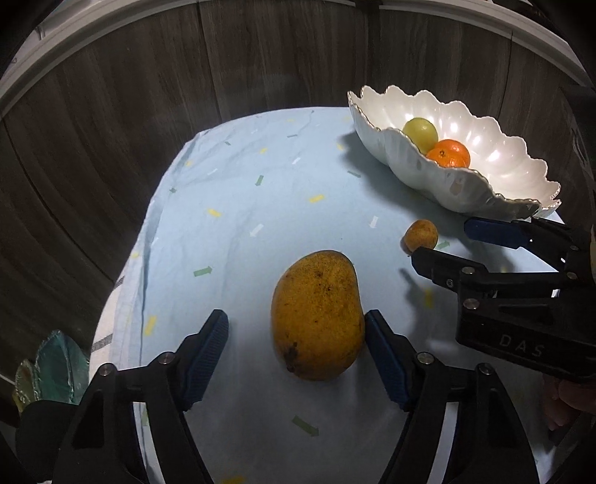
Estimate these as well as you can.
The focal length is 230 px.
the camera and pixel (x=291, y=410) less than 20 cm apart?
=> yes
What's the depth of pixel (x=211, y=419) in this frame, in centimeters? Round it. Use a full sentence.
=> Measured from the camera, pixel (x=211, y=419) is 10 cm away.
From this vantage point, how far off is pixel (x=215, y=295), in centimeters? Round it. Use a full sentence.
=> The depth of pixel (x=215, y=295) is 14 cm.
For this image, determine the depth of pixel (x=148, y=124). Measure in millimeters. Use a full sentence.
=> In this image, the depth of pixel (x=148, y=124) is roughly 295 mm.
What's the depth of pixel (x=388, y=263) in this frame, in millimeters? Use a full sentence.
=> The camera is separated from pixel (x=388, y=263) by 155 mm.
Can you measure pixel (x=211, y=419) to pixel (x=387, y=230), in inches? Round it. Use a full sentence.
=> From pixel (x=211, y=419) to pixel (x=387, y=230) it is 7 in.
